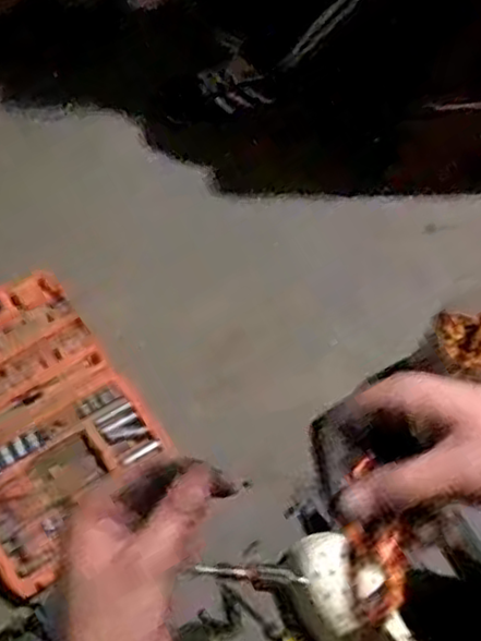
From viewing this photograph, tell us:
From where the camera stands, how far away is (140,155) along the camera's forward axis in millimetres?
1204

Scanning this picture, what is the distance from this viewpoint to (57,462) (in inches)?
37.86

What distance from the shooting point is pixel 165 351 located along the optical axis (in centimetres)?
117.9

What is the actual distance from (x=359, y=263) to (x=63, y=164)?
0.505 meters

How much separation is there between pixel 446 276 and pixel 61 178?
0.640 metres

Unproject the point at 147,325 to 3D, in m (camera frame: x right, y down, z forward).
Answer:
(-0.149, 0.007, 1.192)

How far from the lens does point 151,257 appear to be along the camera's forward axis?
47.33 inches

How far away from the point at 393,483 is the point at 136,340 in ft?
2.857

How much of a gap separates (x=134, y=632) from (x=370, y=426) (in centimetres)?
14.4

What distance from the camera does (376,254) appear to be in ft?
3.912

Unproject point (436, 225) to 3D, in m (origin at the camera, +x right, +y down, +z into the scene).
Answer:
(0.312, -0.153, 1.217)

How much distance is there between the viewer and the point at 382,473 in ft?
1.157

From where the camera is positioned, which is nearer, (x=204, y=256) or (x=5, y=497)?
(x=5, y=497)

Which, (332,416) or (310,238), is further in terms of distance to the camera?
(310,238)

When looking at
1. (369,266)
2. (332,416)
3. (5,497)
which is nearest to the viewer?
(332,416)

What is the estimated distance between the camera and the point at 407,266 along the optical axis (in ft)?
3.931

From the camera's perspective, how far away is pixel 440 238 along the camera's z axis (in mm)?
1218

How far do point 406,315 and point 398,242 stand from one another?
0.124m

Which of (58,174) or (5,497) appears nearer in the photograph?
(5,497)

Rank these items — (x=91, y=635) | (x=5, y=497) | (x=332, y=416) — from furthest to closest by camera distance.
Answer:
(x=5, y=497) → (x=332, y=416) → (x=91, y=635)

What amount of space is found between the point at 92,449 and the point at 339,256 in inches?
19.12

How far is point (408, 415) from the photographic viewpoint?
1.189 feet

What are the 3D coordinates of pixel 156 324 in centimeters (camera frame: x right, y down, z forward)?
(-13.5, 0.6, 119.1)
